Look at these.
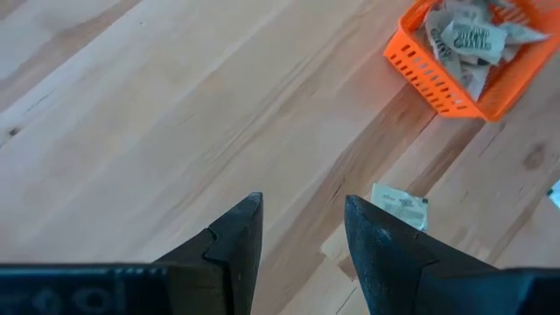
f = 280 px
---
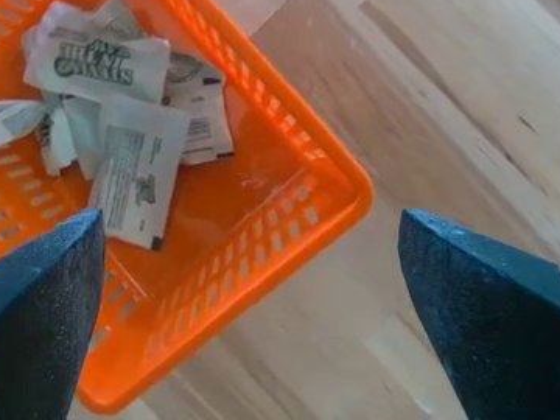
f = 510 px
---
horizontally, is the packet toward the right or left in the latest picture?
left
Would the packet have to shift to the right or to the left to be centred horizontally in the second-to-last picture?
left
